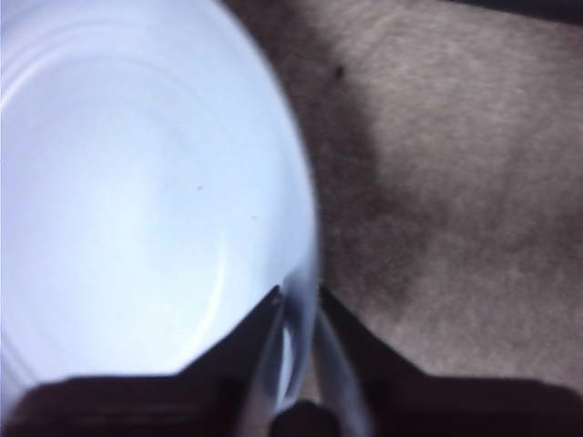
From the camera's point of view, is the spot at pixel column 329, row 89 more than 200 mm away? Return a boolean.
=> False
How far does the spot at pixel column 264, row 265 lie from the point of view of this shot? [mm]
=> 138
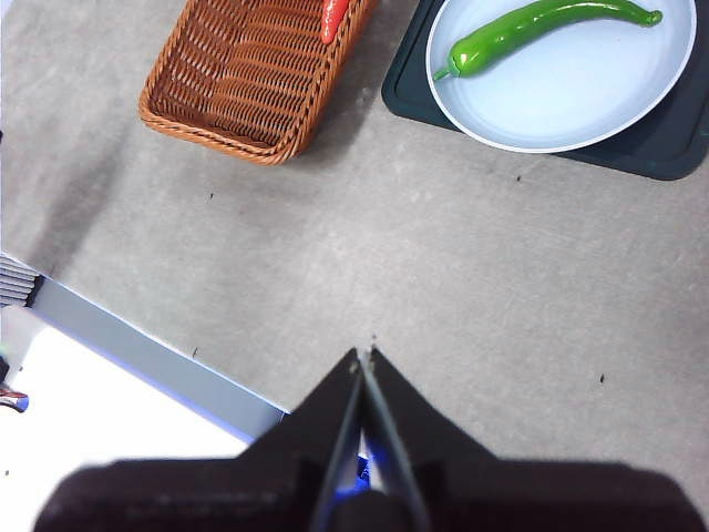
From the camera's point of view, is the spot at pixel column 679, row 482 more than 200 mm away? Return a boolean.
=> True
How far does the spot at pixel column 519, row 248 lie from the point of view of this shot? [mm]
=> 392
